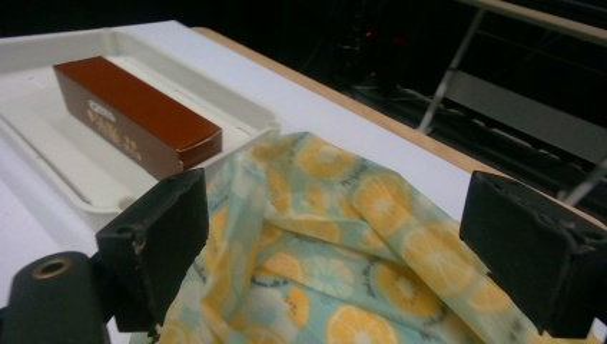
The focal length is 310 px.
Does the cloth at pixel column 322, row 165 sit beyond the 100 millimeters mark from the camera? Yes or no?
yes
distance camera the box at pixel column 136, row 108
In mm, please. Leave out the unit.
273
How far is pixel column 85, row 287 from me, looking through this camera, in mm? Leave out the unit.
53
